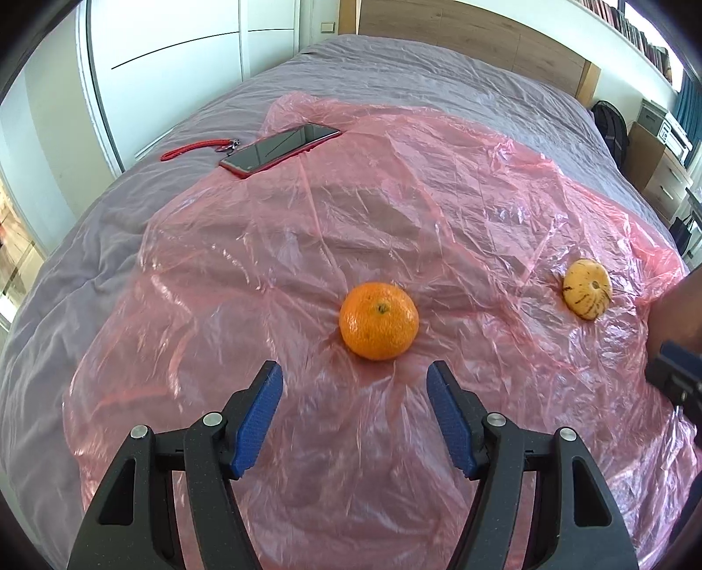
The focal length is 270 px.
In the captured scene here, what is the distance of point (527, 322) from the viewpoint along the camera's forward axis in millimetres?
158

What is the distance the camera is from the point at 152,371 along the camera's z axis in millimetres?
127

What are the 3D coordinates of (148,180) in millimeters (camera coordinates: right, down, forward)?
(-255, -146, 243)

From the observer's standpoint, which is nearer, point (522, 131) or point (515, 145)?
point (515, 145)

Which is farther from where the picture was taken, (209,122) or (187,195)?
(209,122)

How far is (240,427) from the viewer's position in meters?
0.070

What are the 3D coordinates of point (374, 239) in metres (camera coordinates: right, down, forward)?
(0.016, -0.040, 0.188)

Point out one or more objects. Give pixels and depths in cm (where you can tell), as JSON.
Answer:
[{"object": "red phone", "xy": [281, 150], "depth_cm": 29.0}, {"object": "yellow striped fruit", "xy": [587, 294]}, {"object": "pink plastic sheet", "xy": [307, 228], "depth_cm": 18.8}, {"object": "red lanyard", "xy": [175, 153], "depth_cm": 28.2}, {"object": "orange", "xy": [378, 321], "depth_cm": 14.0}]

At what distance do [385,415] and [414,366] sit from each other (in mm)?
34

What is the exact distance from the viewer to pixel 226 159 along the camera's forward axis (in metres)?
0.279

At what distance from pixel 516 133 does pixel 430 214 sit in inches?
16.70

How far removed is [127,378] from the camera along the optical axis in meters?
0.122

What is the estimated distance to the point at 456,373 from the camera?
14.3 cm

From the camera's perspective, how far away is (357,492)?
106 mm

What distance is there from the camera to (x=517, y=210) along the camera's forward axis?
8.44 inches

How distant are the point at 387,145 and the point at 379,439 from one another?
261mm

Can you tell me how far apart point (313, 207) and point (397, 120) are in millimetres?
209

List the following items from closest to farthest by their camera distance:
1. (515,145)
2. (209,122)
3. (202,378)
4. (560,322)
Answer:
(202,378) < (560,322) < (515,145) < (209,122)
